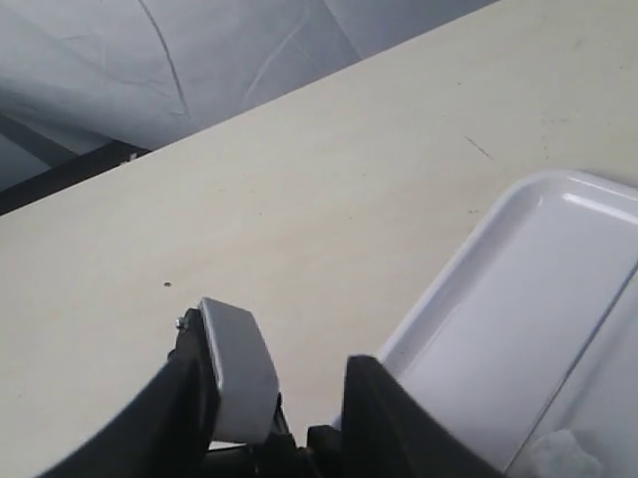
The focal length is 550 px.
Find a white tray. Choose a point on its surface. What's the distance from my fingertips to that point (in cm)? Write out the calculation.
Where the fingertips would meet: at (272, 394), depth: about 12.0 cm
White tray: at (484, 352), depth: about 30.8 cm
Forward = object depth - fingertip depth = 30.8 - 12.0 = 18.8 cm
Right of the fingertips: about 11.6 cm
Down from the fingertips: about 2.6 cm
Total distance = sqrt(forward^2 + right^2 + down^2) = sqrt(18.8^2 + 11.6^2 + 2.6^2) = 22.2 cm
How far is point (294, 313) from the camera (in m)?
0.397
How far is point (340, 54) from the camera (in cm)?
65.1
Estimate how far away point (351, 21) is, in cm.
61.0
